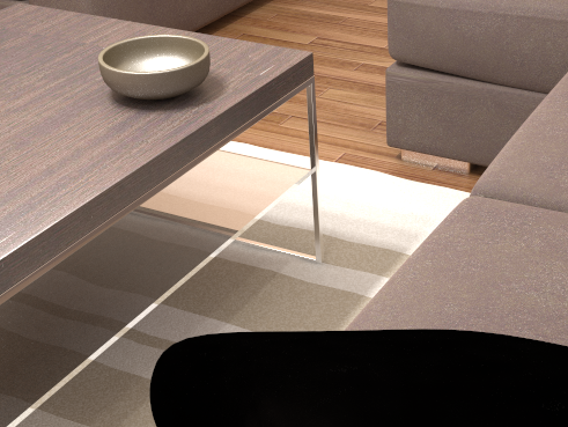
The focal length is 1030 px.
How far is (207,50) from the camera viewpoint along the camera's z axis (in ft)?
6.92

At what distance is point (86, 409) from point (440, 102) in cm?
130

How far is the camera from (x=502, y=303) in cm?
140

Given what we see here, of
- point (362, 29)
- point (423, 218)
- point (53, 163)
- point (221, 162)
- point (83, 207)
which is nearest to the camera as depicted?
point (83, 207)

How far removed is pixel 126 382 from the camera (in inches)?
87.1

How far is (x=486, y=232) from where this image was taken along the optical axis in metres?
1.59

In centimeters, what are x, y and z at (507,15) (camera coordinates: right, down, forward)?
(58, -51, 262)

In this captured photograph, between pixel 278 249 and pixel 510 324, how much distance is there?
132 centimetres

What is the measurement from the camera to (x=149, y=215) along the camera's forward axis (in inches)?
90.3

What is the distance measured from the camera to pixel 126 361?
2.28m

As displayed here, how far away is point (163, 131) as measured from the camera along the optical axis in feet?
6.48

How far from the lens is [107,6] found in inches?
138

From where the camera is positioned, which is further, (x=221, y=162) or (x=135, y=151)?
(x=221, y=162)

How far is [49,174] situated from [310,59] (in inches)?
27.8

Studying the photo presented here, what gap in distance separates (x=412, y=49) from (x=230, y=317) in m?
0.94

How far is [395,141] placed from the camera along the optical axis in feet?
9.83

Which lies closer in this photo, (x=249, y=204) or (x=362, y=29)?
(x=249, y=204)

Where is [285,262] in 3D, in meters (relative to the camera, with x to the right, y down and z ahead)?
(0.00, 0.12, 2.58)

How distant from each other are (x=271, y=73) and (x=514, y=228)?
79 cm

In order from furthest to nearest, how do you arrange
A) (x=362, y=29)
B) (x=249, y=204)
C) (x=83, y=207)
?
(x=362, y=29), (x=249, y=204), (x=83, y=207)

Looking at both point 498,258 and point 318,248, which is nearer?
point 498,258

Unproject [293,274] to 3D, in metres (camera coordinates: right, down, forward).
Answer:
(0.02, 0.15, 2.53)

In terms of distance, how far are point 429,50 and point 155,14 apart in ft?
4.21
